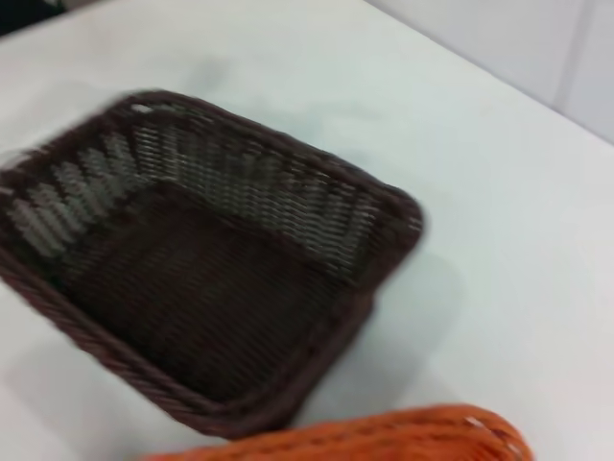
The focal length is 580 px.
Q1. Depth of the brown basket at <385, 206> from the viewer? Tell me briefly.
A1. Looks like 475mm.

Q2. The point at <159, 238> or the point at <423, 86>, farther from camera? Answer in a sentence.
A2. It's the point at <423, 86>.

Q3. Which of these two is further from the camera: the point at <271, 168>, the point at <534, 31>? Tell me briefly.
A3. the point at <534, 31>

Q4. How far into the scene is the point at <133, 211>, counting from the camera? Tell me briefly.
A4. Approximately 595mm.

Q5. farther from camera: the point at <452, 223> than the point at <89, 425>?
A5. Yes

